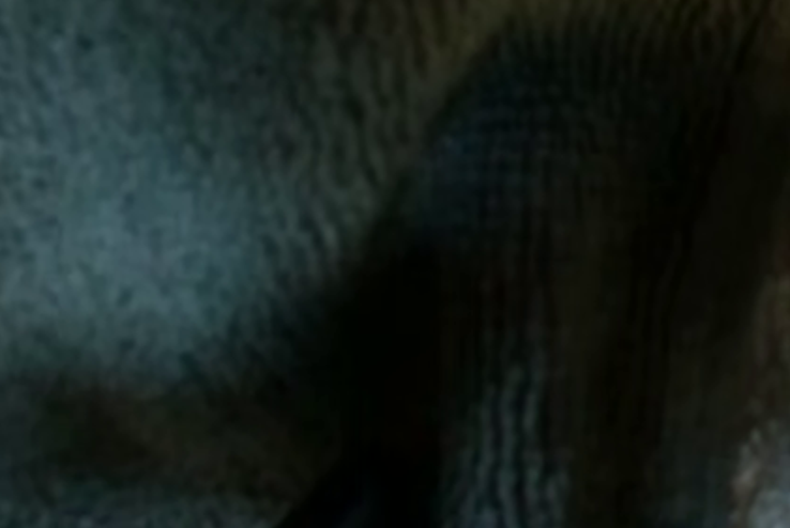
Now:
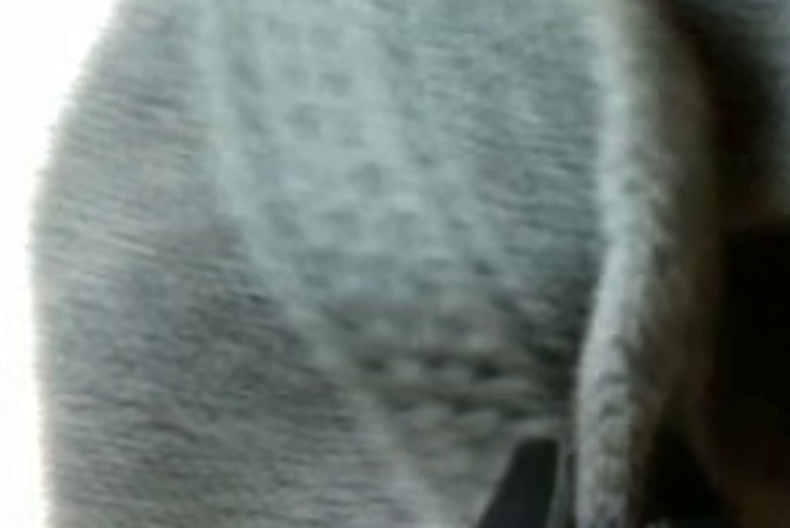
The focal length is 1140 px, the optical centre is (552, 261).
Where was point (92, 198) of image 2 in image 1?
out of view
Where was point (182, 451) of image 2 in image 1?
out of view
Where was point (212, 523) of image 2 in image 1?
out of view
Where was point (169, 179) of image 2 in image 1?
out of view
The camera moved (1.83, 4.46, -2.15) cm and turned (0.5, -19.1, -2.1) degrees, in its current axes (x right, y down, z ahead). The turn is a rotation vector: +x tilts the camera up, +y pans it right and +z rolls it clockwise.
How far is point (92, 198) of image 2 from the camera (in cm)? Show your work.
Match in image 1: out of view, so can't triangulate
Depth by eye ≈ 16.7 cm
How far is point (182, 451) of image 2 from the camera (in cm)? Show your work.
Match in image 1: out of view, so can't triangulate
Depth by eye ≈ 16.6 cm
